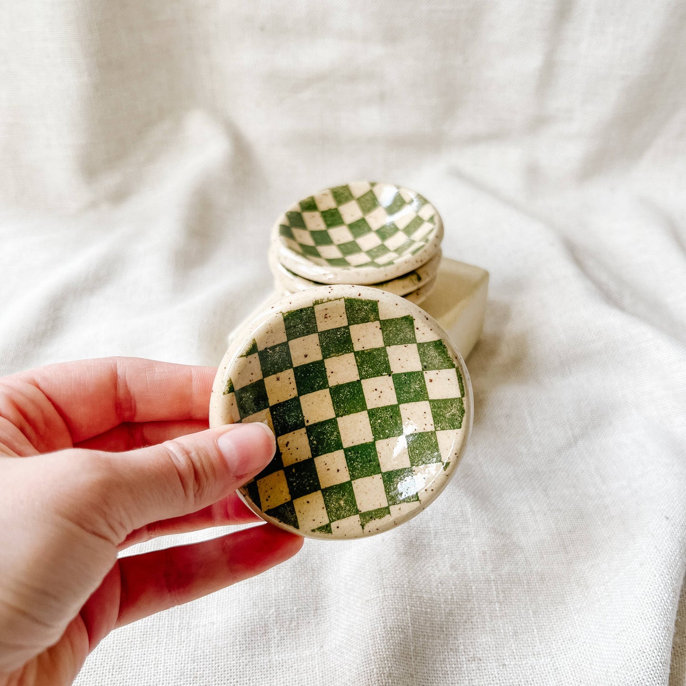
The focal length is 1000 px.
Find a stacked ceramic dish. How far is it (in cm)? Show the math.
Pixel: (358, 240)
Edge pixels: (270, 246), (442, 237)
Apparent size = sqrt((442 - 270)**2 + (246 - 237)**2) = 172 px
True size ~ 8.4 cm
Distance = focal length * true size / apparent size = 1000 * 8.4 / 172 = 48.8 cm
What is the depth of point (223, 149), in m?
0.659
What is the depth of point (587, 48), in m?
0.601
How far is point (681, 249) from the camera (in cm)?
58.0
